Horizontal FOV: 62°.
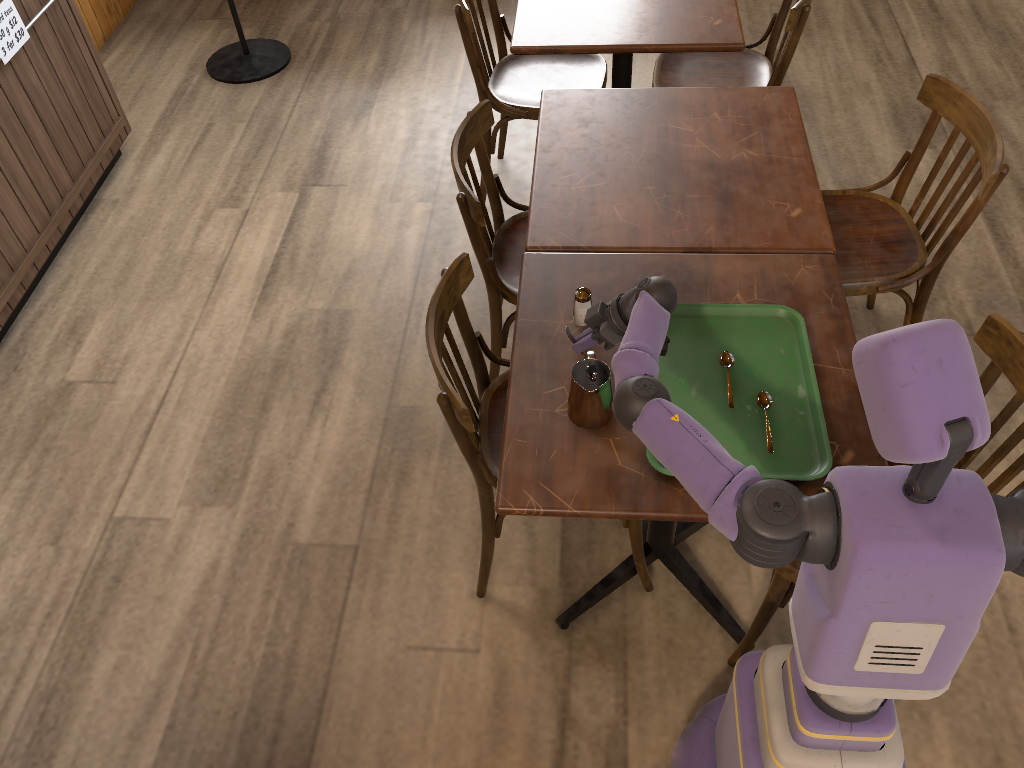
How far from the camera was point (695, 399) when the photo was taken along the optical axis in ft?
5.29

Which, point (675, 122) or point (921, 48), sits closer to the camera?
point (675, 122)

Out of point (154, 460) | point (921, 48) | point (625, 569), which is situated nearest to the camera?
point (625, 569)

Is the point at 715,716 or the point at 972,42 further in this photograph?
the point at 972,42

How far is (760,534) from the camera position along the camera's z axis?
104.4 centimetres

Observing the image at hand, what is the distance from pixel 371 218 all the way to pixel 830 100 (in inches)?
77.57

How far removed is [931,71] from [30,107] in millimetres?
3545

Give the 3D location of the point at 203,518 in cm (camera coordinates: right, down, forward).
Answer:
(-85.9, 37.5, 239.2)

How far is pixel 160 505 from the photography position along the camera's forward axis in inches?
95.64

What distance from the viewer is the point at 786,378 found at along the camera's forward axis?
5.363 ft

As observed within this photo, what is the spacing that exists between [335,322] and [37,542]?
1.09 metres

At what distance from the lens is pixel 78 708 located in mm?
2055

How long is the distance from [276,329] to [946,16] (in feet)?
11.09

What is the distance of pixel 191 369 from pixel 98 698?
3.509 ft

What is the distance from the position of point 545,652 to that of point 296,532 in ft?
2.49

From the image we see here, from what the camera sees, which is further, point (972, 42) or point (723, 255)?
point (972, 42)

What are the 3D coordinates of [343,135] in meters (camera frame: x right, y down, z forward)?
(-0.710, -1.047, 3.619)

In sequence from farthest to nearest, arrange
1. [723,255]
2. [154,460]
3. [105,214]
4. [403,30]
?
1. [403,30]
2. [105,214]
3. [154,460]
4. [723,255]

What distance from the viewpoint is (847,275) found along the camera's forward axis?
87.65 inches

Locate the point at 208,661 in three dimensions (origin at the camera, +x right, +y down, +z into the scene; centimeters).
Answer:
(-74.7, 68.3, 211.5)

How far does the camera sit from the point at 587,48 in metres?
2.52

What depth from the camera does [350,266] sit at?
306.2 cm

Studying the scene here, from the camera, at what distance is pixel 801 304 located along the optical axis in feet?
5.80
